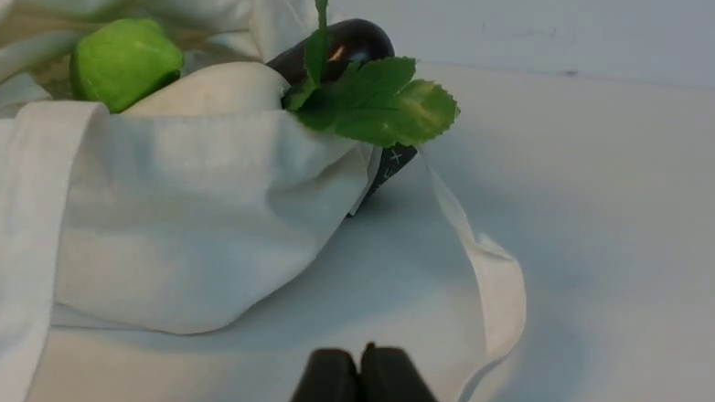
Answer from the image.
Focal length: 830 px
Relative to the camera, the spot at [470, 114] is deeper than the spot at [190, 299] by 19.7 centimetres.
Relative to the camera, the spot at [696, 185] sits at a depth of 48.3 centimetres.
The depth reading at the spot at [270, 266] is 33.0 centimetres.
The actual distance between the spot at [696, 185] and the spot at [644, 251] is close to 8.6 centimetres.
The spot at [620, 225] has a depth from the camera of 43.9 centimetres.
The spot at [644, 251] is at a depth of 42.2 centimetres.
